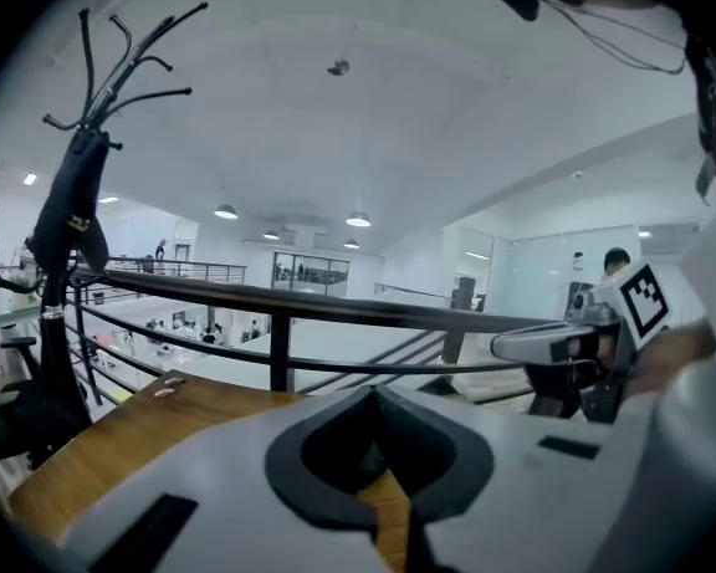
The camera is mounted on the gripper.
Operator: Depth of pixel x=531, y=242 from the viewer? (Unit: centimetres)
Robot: Its depth is about 278 centimetres.
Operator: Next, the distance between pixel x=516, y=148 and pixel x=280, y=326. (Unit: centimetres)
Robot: Estimated: 245 centimetres.
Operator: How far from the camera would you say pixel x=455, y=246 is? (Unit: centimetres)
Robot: About 320 centimetres from the camera.
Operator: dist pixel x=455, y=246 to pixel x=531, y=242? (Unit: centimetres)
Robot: My estimate is 159 centimetres.
